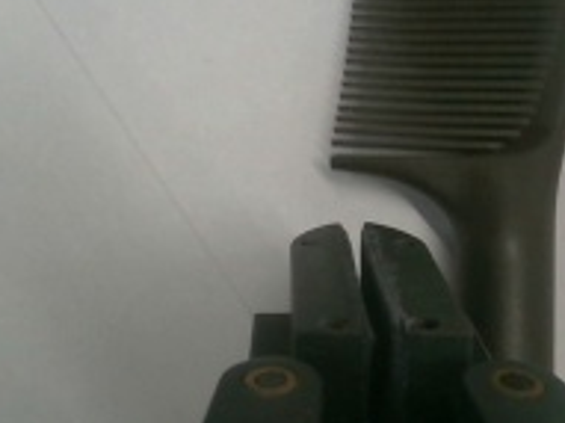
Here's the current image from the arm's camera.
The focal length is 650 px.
Input: From this vantage point, how far off is the comb near (474, 57)? Use a full sentence.
Output: From where the picture was taken, the comb near (474, 57) is about 0.133 m away.
Input: what depth is the spot at pixel (235, 300) at
Use a full sentence.
Output: Looking through the camera, the spot at pixel (235, 300) is about 0.136 m away.
Input: Could you work out the distance between the spot at pixel (75, 335) and the spot at pixel (235, 300)? Use a full sentence.
Output: The real-world distance between the spot at pixel (75, 335) and the spot at pixel (235, 300) is approximately 0.036 m.
Input: What's the depth of the spot at pixel (208, 362) in this frame? Use a full sentence.
Output: As far as I can tell, the spot at pixel (208, 362) is 0.134 m from the camera.
